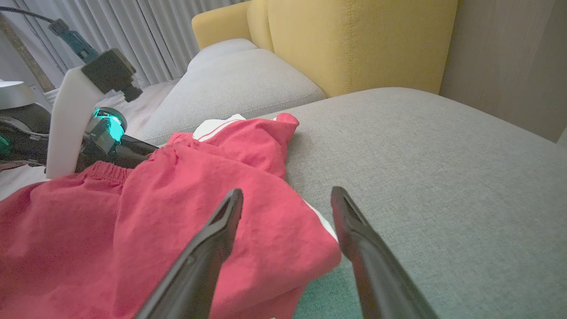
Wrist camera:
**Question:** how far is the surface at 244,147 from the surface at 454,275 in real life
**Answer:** approximately 20.6 cm

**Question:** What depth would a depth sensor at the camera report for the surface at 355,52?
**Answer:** approximately 52.4 cm

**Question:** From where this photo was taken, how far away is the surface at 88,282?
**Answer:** approximately 14.9 cm

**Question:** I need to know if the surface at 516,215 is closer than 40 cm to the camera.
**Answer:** yes

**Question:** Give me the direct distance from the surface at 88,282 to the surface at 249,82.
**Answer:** approximately 67.6 cm

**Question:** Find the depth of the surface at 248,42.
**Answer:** approximately 186.1 cm

